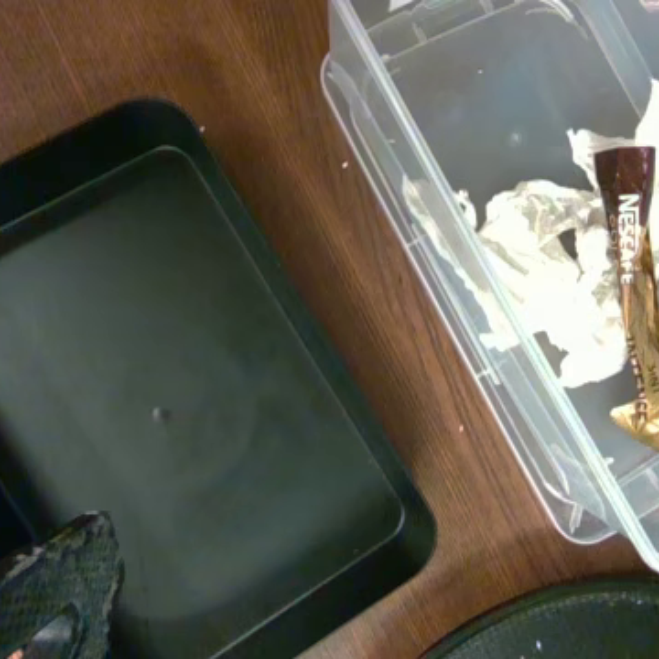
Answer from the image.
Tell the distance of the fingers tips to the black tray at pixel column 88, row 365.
0.273 m.
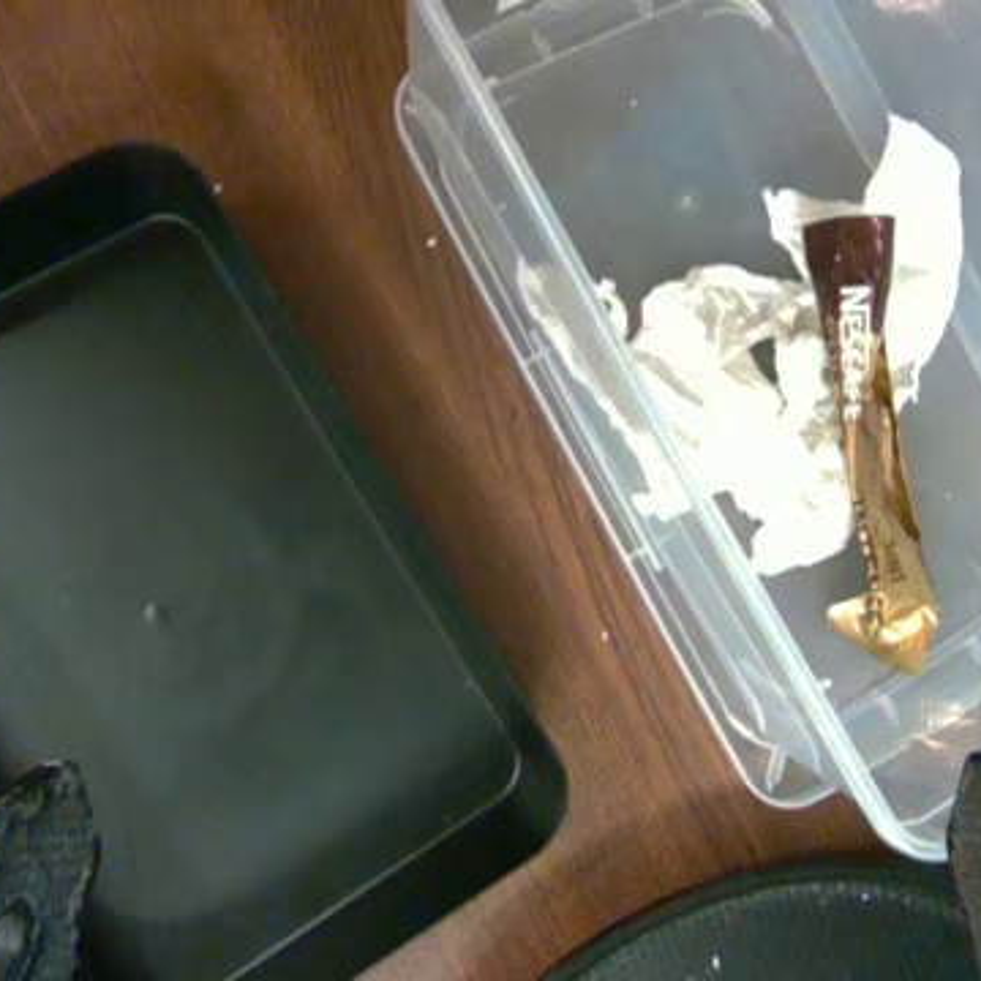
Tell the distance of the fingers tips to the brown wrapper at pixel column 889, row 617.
0.279 m.
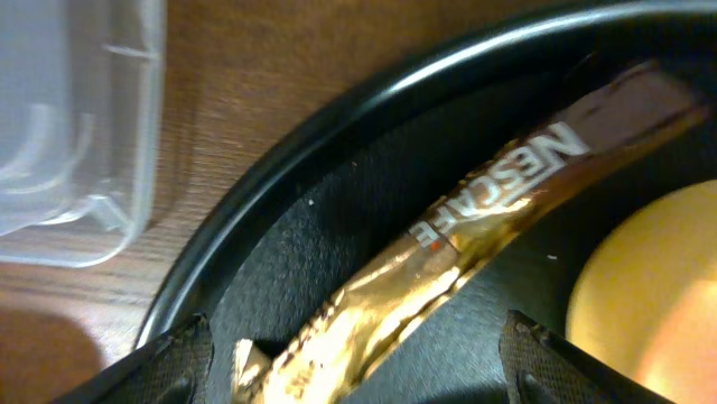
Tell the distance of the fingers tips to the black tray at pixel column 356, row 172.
0.054 m.
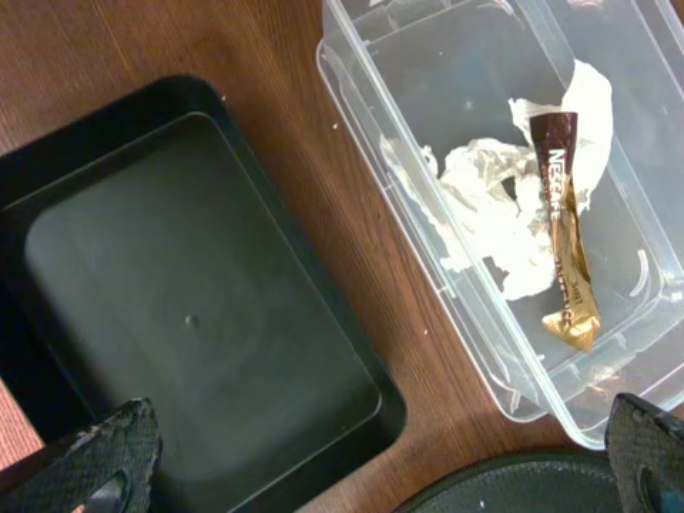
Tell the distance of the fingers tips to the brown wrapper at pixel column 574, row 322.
0.279 m.
